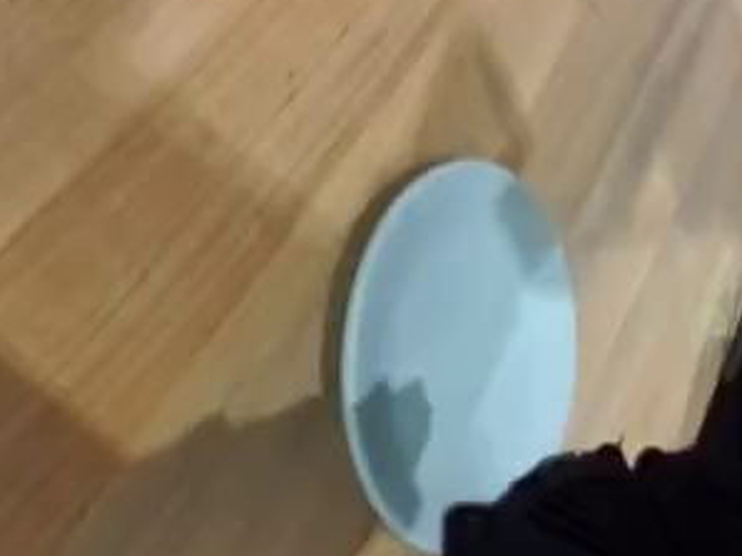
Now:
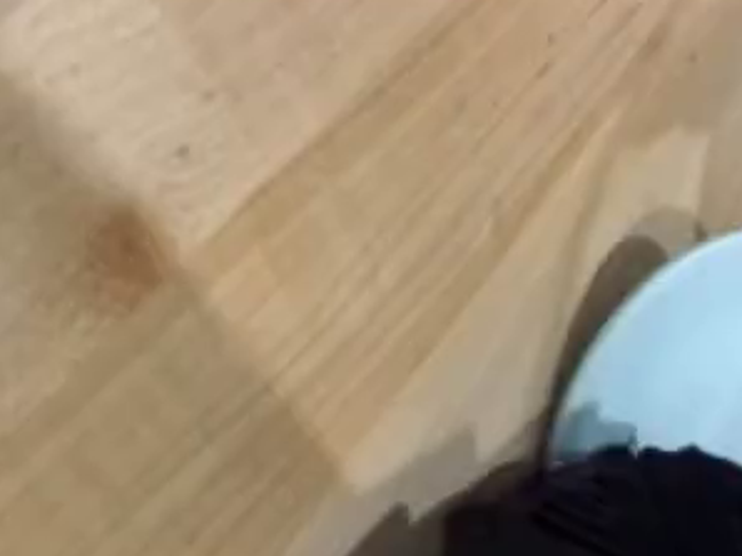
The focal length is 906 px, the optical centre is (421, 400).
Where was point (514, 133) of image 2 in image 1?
[267, 152]
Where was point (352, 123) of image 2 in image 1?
[101, 167]
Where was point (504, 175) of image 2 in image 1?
[264, 186]
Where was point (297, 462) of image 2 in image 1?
[100, 424]
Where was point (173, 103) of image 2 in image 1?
out of view
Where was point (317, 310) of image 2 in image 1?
[95, 309]
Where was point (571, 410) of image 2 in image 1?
[352, 363]
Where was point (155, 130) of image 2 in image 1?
out of view
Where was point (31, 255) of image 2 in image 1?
out of view
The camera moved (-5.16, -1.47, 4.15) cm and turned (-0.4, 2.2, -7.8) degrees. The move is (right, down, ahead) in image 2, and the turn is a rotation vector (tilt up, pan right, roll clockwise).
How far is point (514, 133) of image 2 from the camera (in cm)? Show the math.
Same point in image 1: (267, 152)
Lens distortion: small
With the camera's turn undone = (267, 152) rotated by (0.4, -2.2, 7.8) degrees = (267, 122)
Shift in x = 267 − 514 = -247 px
Pixels from centre = 267 − 421 = -154 px
Depth = (focal length × move right − pixels from centre × move ahead) / shift = (906 × (-5.16) − (-154) × 4.15) / (-247) = (-4674.96 − (-639.1)) / (-247) = -4035.86 / (-247) = 16.3 cm
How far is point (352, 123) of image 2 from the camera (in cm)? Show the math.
Same point in image 1: (101, 167)
Lens distortion: small
With the camera's turn undone = (101, 167) rotated by (0.4, -2.2, 7.8) degrees = (97, 113)
Shift in x = 97 − 352 = -255 px
Pixels from centre = 97 − 421 = -324 px
Depth = (focal length × move right − pixels from centre × move ahead) / shift = (906 × (-5.16) − (-324) × 4.15) / (-255) = (-4674.96 − (-1344.6)) / (-255) = -3330.36 / (-255) = 13.1 cm
